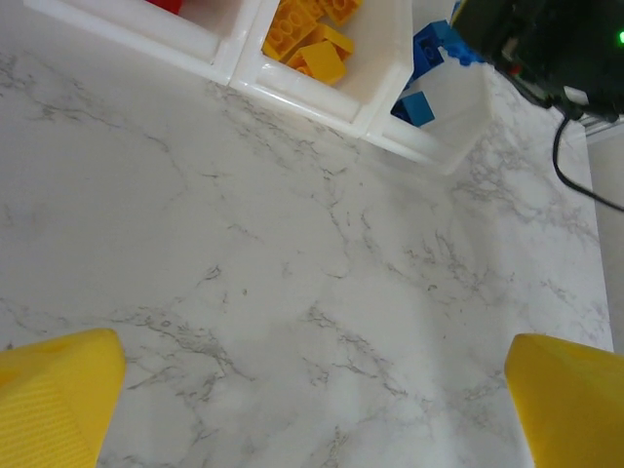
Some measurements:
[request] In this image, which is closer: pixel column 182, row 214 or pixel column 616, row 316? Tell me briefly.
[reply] Closer: pixel column 182, row 214
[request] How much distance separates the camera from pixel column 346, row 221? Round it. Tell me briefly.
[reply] 13 in from the camera.
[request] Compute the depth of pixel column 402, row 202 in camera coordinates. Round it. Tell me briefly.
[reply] Maybe 15 in.
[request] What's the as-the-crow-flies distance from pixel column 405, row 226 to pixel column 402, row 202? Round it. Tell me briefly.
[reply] roughly 1 in
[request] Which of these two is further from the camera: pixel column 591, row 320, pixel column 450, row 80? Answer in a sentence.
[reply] That's pixel column 591, row 320.
